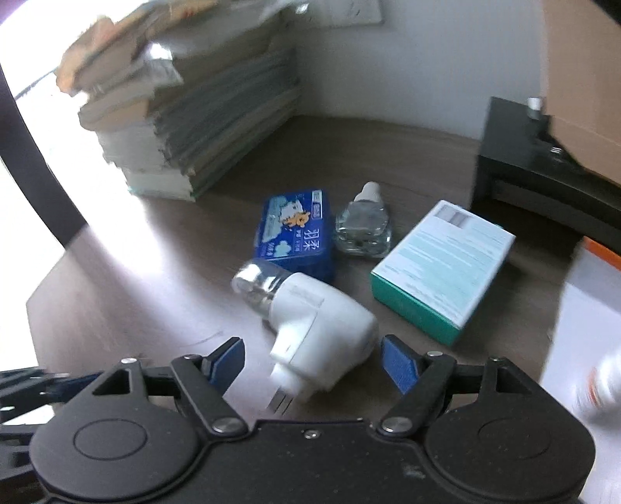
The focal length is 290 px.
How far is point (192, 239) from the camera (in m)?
0.312
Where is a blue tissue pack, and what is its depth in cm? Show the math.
Location: (294, 233)
Opposite edges: (255, 239), (331, 235)
Apparent size = √((331 - 255)² + (239 - 235)²) = 76 px
Real size ≈ 6.2 cm
Distance = focal length · real size / apparent size = 290 · 6.2 / 76 = 23.7 cm
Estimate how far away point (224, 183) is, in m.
0.381
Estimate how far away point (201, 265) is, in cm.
28.1
